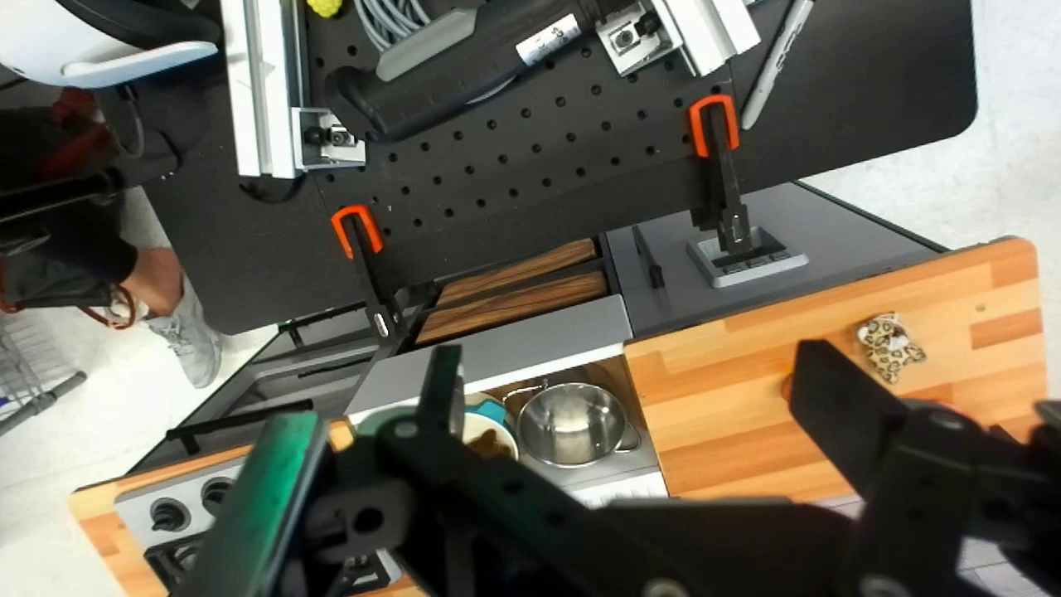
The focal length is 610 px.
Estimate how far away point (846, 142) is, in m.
0.458
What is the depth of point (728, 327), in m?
0.644
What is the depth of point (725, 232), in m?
0.469
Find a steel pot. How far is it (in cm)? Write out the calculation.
Position in the image: (574, 424)
Endpoints: (518, 440), (624, 410)
Apparent size = sqrt((624 - 518)^2 + (440 - 410)^2) = 110 px
True size ≈ 13.4 cm
Depth = focal length * true size / apparent size = 610 * 13.4 / 110 = 74.3 cm
